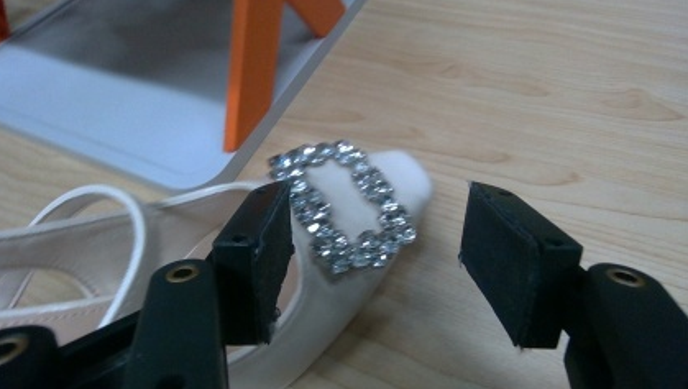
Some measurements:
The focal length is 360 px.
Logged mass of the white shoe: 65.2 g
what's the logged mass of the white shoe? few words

65.2 g

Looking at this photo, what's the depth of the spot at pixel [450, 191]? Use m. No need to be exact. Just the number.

0.18

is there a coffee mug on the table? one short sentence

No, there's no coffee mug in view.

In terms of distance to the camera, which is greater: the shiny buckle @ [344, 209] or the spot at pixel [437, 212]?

spot at pixel [437, 212]

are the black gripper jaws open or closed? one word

Open

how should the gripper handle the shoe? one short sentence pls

Grip it gently by the sides and avoid pressing on the rhinestone buckle.

